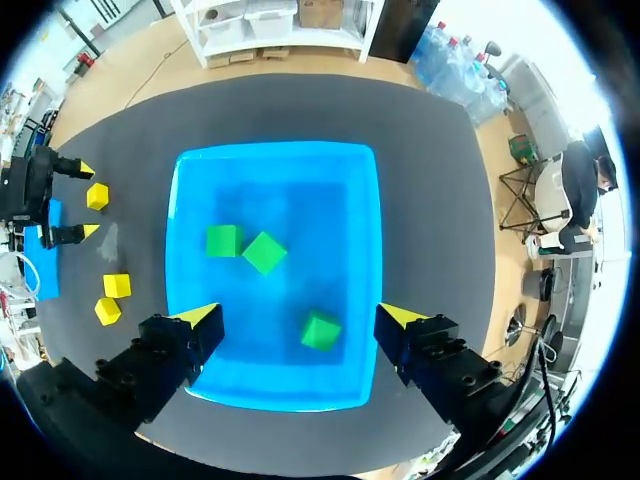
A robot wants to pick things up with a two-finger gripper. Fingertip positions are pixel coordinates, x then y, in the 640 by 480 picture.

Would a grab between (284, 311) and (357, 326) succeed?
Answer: No

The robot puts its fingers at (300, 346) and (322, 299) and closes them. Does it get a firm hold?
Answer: Yes

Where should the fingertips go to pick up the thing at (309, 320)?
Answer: [[313, 349], [326, 300]]

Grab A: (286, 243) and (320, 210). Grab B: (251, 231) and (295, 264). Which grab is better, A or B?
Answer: B

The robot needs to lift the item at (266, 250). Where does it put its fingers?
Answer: [[254, 232], [287, 269]]

